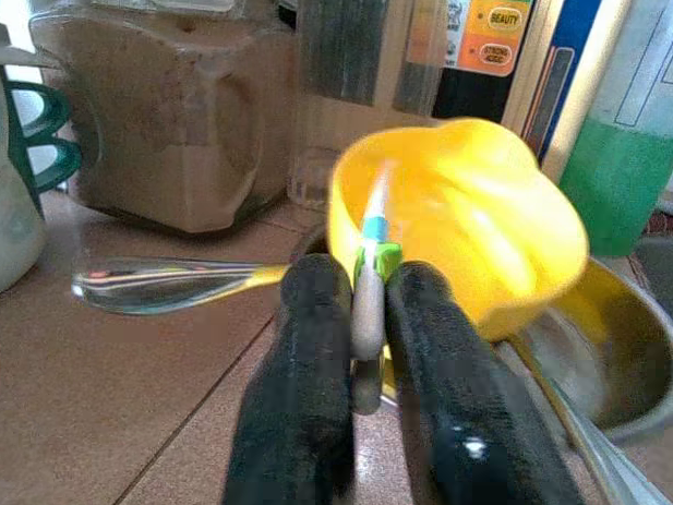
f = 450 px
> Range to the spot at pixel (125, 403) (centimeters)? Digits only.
16.2
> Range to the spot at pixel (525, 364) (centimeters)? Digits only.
18.7
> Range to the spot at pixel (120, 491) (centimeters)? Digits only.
13.5
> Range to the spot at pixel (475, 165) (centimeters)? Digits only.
23.2
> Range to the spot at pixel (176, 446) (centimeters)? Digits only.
14.9
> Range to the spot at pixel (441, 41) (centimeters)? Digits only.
27.9
